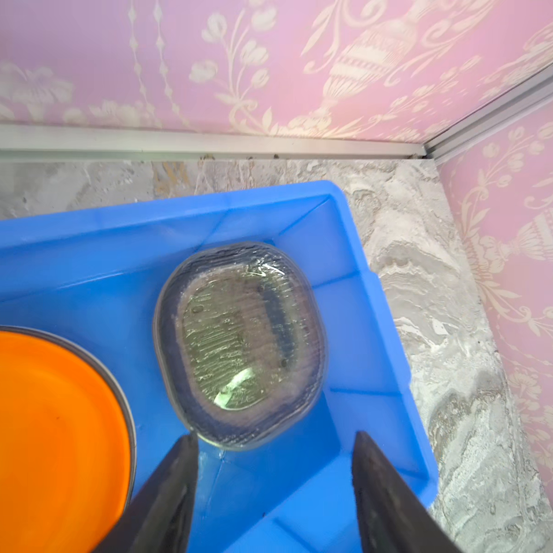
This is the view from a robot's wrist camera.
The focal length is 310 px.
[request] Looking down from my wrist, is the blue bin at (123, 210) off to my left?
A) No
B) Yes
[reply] B
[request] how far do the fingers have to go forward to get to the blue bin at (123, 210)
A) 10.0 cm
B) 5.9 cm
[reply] A
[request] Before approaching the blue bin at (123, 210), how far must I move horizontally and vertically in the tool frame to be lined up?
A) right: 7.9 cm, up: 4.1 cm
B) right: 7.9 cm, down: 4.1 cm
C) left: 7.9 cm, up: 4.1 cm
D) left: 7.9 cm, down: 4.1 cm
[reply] C
